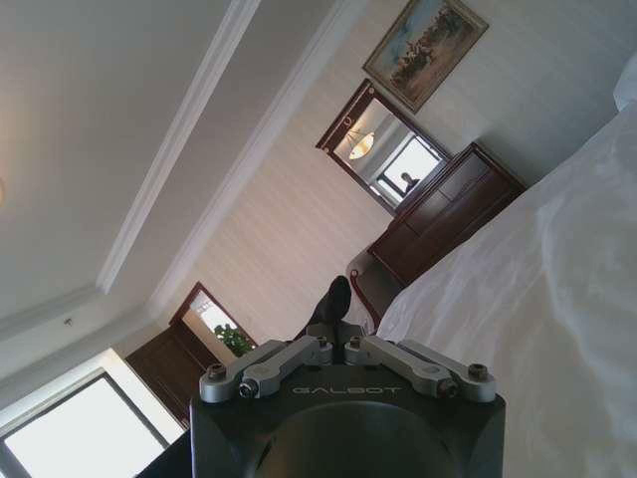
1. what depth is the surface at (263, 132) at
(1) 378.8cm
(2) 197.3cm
(1) 378.8cm
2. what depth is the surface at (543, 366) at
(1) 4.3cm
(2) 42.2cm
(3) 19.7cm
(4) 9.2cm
(2) 42.2cm
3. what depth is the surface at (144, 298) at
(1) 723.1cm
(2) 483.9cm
(2) 483.9cm
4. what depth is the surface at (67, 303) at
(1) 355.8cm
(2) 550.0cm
(1) 355.8cm
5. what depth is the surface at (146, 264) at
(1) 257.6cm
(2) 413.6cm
(2) 413.6cm
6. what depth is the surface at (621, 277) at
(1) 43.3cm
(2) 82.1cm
(1) 43.3cm
